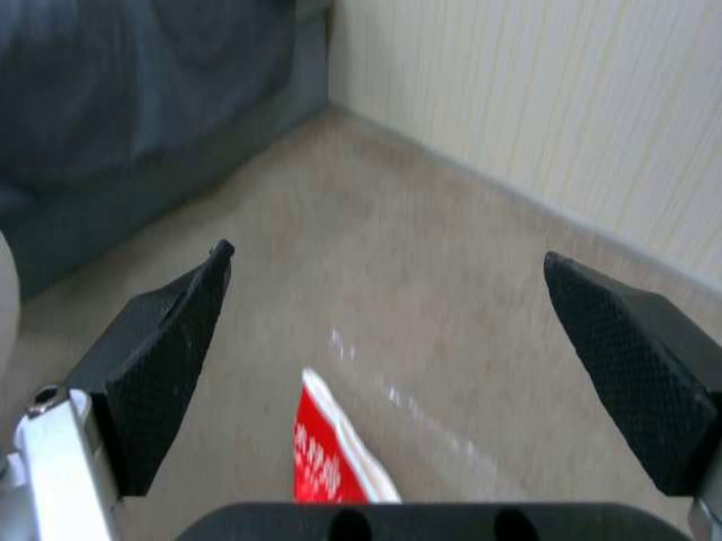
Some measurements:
Can you tell how far the carton seen at <331, 457> is from the camera?
Answer:
About 33.5 cm.
the depth at the spot at <72, 431>?
Answer:
About 6.3 cm.
Next: the spot at <608, 53> or the spot at <313, 426>, which is closer to the camera?
Answer:
The spot at <313, 426>.
Depth to the spot at <392, 358>, please.
Answer:
About 45.1 cm.
Check whether the distance from the camera to the spot at <590, 258> is below 32 cm. Write 1 for yes and 0 for no.
Answer:
0
For this image, determine the depth of the spot at <277, 406>.
Answer:
About 41.1 cm.
Distance of the spot at <175, 232> from the lens?
Answer:
About 59.0 cm.
